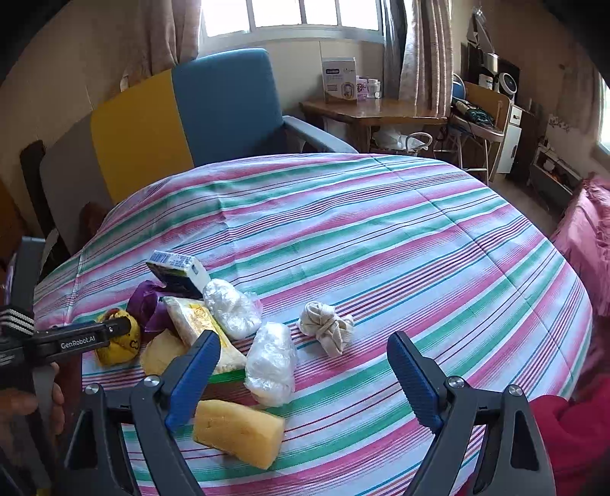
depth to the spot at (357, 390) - 17.9 cm.
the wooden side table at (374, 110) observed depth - 75.8 cm.
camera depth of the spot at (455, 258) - 26.8 cm.
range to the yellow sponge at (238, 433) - 11.1 cm.
